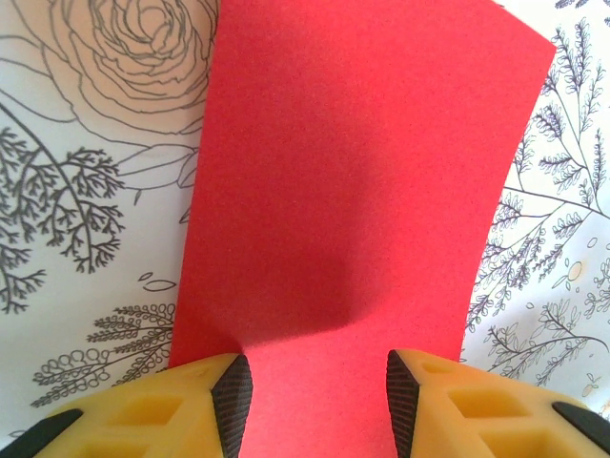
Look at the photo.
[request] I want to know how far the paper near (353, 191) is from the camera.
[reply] approximately 9.0 cm
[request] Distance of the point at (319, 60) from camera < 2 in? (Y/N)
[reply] N
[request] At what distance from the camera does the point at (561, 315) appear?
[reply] approximately 16.0 cm
